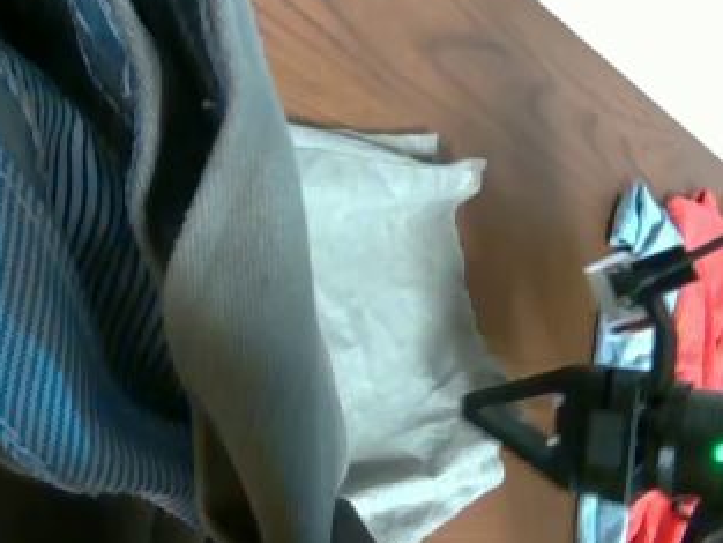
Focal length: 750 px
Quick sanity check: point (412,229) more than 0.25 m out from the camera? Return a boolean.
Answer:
true
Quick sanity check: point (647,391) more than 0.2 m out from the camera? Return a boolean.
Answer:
true
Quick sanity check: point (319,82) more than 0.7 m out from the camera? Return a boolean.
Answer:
false
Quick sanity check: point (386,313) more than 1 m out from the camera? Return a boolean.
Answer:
false
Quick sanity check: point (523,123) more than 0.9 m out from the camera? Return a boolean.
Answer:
false
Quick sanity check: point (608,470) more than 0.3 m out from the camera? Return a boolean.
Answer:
true
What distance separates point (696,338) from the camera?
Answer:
around 0.760 m
